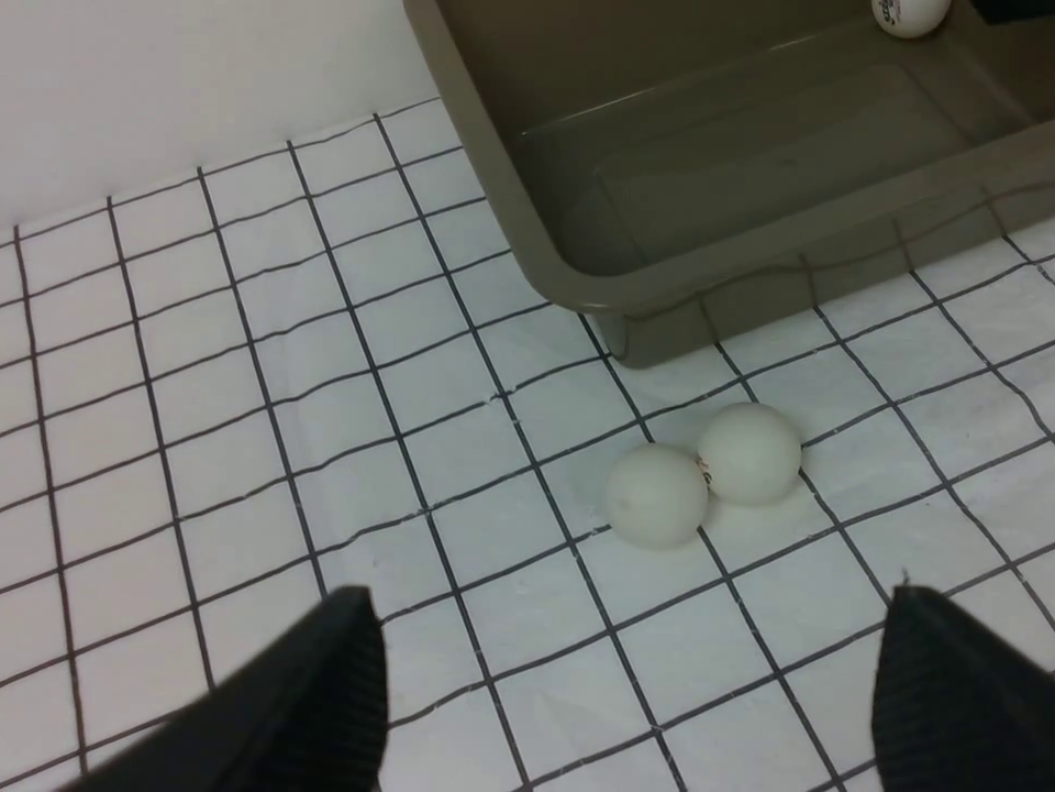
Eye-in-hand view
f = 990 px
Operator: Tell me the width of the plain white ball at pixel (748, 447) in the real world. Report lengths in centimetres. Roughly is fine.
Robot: Roughly 4 cm.
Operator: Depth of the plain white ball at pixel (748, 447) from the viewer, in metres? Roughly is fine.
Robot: Roughly 0.37 m.
